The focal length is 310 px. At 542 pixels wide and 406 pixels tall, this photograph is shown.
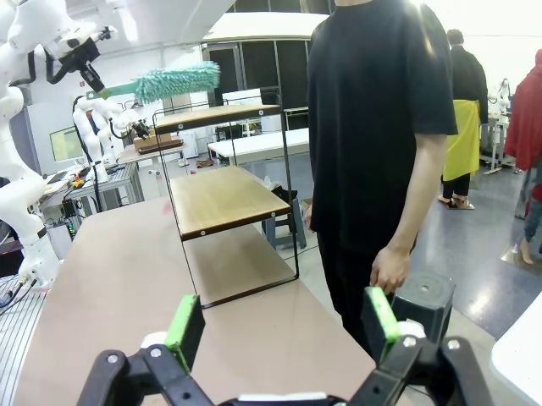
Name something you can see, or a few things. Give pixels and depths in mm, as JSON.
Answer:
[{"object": "person", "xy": [381, 127], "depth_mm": 572}]

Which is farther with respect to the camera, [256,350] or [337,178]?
[337,178]

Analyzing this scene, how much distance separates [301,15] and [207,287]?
726.8cm

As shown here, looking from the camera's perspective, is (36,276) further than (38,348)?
Yes

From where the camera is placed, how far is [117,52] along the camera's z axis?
511.9 cm

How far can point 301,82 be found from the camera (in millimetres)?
7310

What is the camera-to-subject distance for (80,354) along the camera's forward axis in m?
0.437

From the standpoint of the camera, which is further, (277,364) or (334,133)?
(334,133)

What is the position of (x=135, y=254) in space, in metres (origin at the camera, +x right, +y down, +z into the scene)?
(-0.378, 0.117, 0.786)

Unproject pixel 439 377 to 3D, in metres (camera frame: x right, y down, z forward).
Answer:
(0.060, 0.059, 0.085)

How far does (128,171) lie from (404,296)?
2.435 meters

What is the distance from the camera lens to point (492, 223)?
2.130 meters

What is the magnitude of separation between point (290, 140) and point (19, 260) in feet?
7.721

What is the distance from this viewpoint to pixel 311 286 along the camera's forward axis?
73.49 inches

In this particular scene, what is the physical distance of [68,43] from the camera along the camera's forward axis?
477mm

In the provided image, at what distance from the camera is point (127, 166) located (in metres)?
2.750

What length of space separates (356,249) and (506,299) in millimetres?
1357

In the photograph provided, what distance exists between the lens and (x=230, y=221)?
0.519 metres
